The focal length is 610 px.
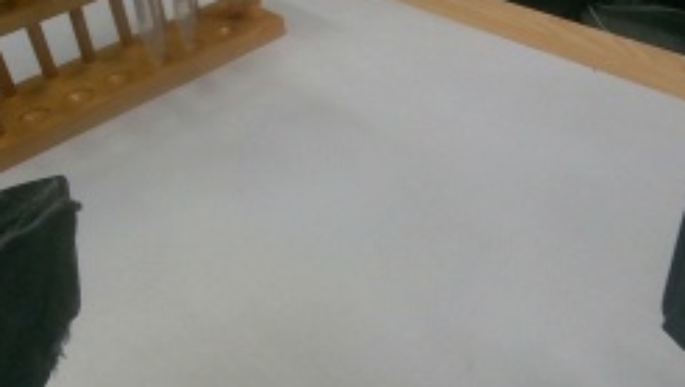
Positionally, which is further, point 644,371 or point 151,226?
point 151,226

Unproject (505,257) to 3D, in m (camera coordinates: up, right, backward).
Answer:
(-0.029, 0.075, -0.287)

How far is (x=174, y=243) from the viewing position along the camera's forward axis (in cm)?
29.9

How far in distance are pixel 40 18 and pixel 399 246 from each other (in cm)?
23.2

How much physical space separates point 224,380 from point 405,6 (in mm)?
357

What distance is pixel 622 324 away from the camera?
0.847ft

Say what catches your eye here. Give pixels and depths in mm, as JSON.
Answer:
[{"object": "wooden rack", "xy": [93, 70], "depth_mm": 401}]

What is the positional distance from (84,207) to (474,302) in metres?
0.206

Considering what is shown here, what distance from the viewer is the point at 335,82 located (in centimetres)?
41.0

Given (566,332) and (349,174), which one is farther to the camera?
(349,174)

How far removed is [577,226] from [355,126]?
13.9 centimetres

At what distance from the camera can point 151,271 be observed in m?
0.285

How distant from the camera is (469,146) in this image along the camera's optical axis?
0.353m

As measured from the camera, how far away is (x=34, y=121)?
1.182 feet

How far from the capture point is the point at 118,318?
26.5 cm

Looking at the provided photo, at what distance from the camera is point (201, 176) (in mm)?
337

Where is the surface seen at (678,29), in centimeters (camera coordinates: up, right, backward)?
(46.7, 94.8, -174.2)

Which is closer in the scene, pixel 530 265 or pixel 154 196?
pixel 530 265
